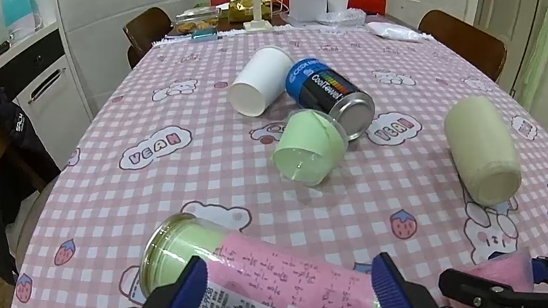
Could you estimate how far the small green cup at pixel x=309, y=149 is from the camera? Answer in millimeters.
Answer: Approx. 230 mm.
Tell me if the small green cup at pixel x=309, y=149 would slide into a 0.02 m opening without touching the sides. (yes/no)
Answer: No.
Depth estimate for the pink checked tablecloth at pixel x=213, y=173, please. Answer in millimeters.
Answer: Approx. 277 mm.
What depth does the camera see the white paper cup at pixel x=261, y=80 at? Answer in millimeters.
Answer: Approx. 320 mm.
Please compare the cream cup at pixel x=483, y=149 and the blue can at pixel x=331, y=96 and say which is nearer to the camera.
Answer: The cream cup.
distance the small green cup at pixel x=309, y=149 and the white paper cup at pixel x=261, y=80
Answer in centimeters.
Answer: Approx. 14.1 cm.
